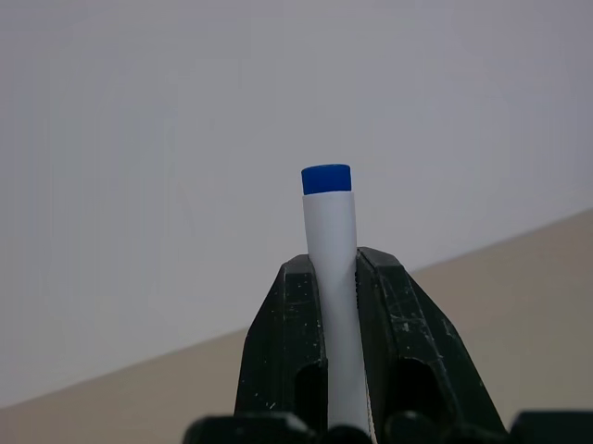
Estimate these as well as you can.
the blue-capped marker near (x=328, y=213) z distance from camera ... 9.0cm.
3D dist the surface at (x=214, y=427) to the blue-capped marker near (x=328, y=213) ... 5.4cm.
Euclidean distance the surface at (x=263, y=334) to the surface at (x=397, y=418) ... 2.6cm.
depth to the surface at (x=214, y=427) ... 5.0cm.
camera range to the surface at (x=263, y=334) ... 6.7cm.
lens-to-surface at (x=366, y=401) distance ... 9.2cm.
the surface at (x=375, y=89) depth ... 54.1cm.
